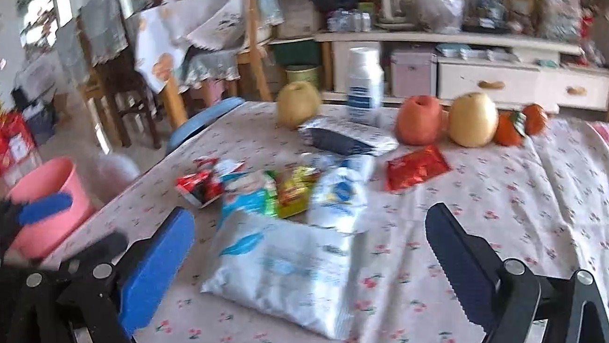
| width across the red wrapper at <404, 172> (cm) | 3.8 |
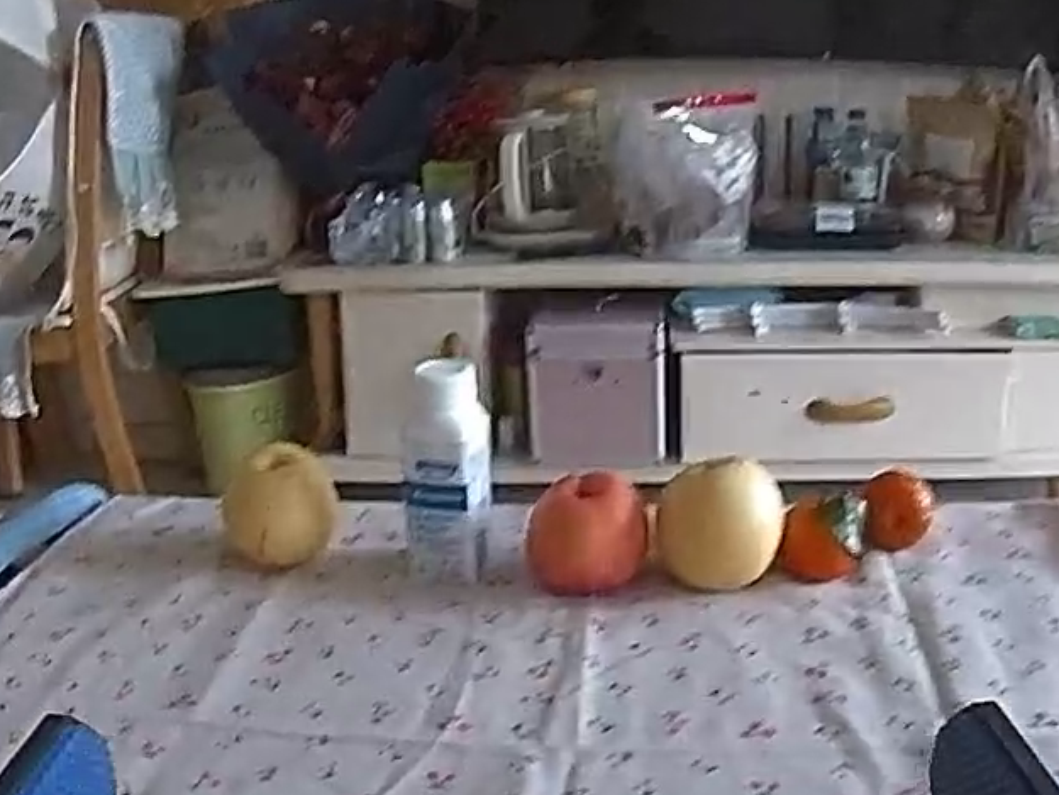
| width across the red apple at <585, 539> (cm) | 7.2 |
